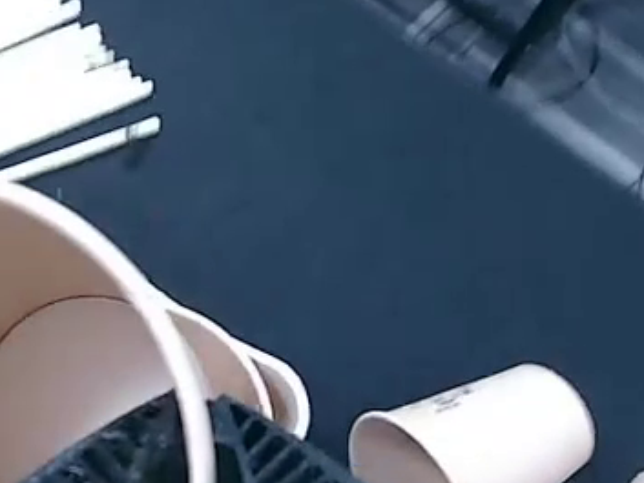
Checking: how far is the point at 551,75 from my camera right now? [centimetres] 129.3
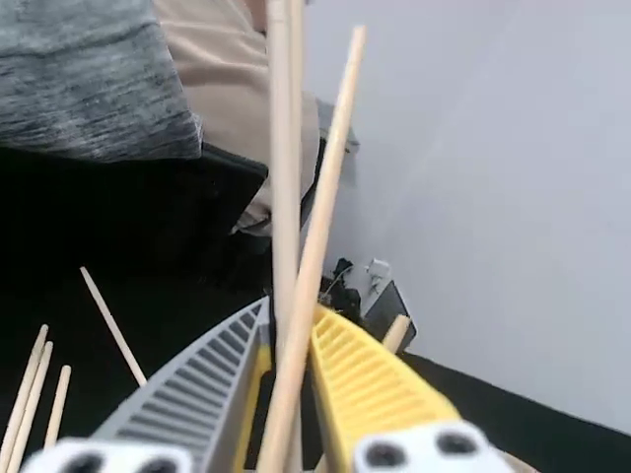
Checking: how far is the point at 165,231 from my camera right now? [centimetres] 45.3
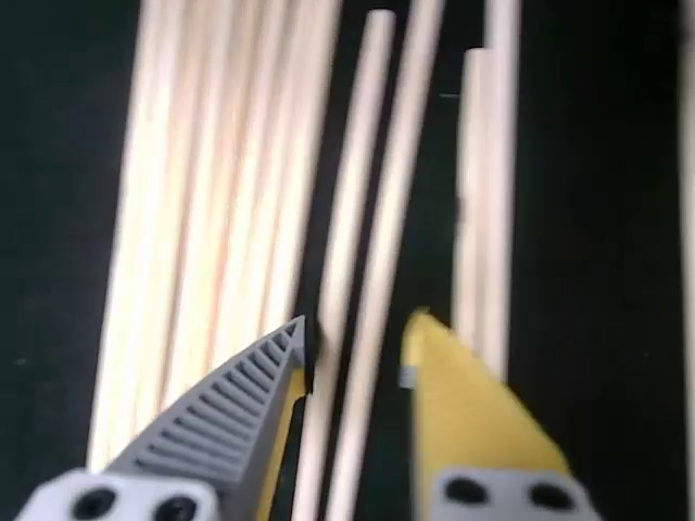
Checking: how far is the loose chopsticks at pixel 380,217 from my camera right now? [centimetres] 12.2
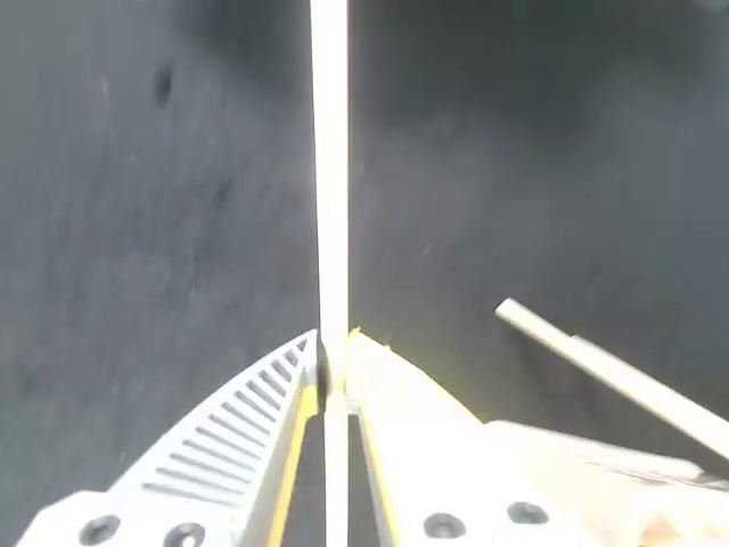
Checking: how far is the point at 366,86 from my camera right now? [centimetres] 37.5
